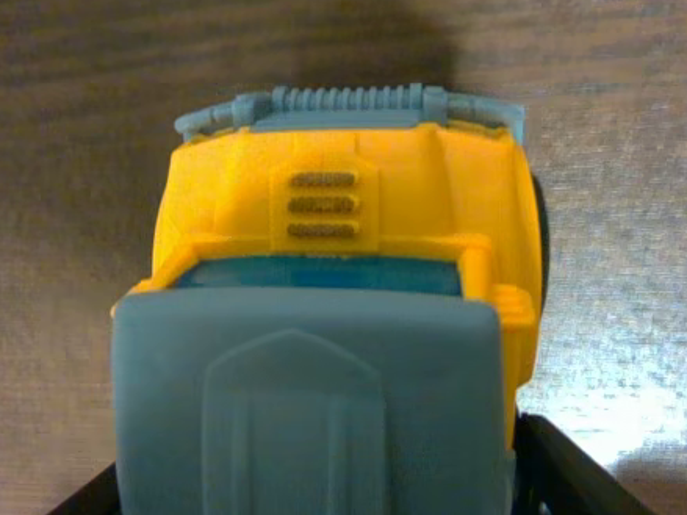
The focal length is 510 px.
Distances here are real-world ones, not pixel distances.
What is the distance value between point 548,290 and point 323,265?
0.060 m

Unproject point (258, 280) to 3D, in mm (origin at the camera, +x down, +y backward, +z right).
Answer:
(3, -67, -11)

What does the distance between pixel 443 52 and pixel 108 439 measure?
0.125 m

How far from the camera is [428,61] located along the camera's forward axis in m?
0.099

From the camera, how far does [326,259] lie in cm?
6.8

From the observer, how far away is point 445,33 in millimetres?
98

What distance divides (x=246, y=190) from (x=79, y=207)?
6.9 centimetres

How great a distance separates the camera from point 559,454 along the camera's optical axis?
77 mm

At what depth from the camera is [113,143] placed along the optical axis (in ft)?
0.367

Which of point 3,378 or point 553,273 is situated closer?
point 553,273

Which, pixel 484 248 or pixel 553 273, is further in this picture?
pixel 553 273

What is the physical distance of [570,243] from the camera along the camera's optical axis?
10.5cm

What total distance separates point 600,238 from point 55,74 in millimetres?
121

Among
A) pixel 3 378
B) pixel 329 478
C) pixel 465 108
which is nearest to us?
pixel 329 478

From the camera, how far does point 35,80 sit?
110mm

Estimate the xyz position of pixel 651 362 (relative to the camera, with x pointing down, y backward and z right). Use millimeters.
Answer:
(23, -109, 66)

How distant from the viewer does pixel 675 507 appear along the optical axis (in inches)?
4.61

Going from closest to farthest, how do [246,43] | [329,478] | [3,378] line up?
1. [329,478]
2. [246,43]
3. [3,378]

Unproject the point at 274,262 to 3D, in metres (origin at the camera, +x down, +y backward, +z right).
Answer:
(0.001, -0.068, -0.009)

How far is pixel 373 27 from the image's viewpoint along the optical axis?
99 mm

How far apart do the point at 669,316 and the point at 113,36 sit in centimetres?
13.0

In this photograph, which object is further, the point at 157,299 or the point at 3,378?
the point at 3,378

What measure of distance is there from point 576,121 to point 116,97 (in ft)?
0.312
